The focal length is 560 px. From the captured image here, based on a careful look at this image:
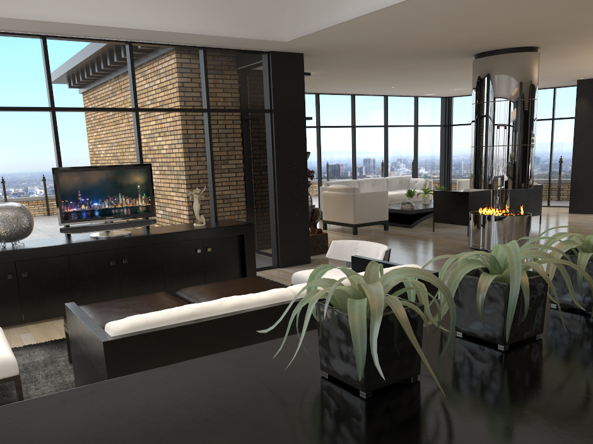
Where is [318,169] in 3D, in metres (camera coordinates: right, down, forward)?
(0.48, -1.15, 12.53)

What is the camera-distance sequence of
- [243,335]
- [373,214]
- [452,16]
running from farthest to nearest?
[373,214] → [452,16] → [243,335]

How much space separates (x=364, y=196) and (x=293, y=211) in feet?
9.80

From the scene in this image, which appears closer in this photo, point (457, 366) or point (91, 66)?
point (457, 366)

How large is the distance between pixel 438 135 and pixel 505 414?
14208 mm

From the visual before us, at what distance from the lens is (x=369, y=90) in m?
12.1

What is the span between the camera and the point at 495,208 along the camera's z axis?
7932 millimetres

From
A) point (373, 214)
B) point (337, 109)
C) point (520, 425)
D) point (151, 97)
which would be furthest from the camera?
point (337, 109)

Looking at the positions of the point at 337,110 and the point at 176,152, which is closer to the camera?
the point at 176,152

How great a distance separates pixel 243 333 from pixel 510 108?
6.14 metres

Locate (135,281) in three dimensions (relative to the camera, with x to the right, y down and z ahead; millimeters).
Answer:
(-1656, 619, 5721)

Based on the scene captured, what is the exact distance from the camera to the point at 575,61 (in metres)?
8.97

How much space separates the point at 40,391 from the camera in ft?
11.9

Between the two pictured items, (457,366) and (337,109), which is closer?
(457,366)

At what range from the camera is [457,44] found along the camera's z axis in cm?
710

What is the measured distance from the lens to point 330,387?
103 cm

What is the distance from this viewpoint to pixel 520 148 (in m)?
7.60

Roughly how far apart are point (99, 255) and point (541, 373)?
5067mm

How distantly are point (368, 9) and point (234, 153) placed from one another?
2.46m

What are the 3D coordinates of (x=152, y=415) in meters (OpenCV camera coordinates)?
(-0.25, 0.34, 0.94)

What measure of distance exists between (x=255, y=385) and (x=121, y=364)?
1.53m

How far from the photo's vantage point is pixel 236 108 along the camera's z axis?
274 inches

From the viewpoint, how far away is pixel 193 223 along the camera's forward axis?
21.2 feet
